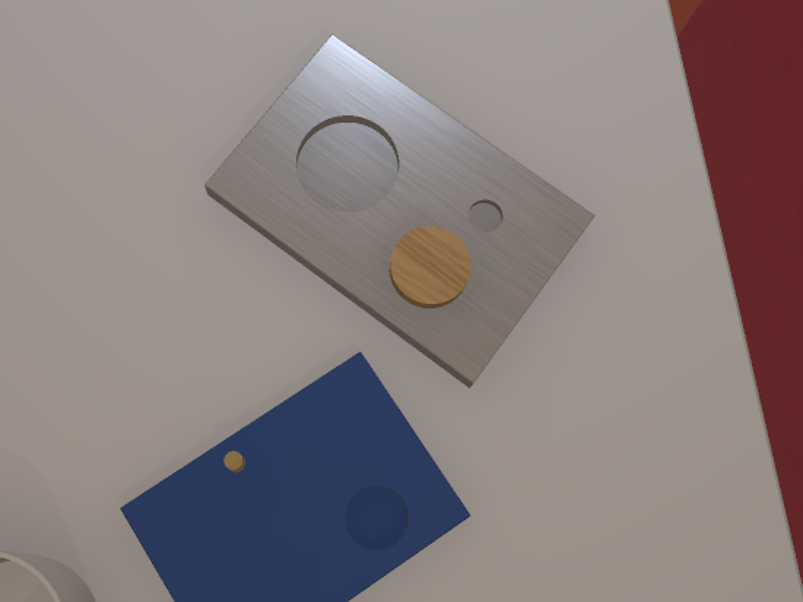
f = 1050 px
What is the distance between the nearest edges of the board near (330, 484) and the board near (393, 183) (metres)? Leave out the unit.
0.017
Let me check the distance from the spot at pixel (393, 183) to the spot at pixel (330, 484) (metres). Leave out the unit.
0.141
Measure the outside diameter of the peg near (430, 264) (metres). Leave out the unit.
0.036
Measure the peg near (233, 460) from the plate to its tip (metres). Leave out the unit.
0.014
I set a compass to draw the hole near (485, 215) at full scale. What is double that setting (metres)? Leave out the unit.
0.016
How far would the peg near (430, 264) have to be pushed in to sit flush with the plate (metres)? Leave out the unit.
0.008
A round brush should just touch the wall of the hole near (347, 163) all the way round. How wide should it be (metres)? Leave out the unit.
0.048
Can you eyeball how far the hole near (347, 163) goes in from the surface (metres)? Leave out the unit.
0.008
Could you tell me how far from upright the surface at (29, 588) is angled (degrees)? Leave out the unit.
90
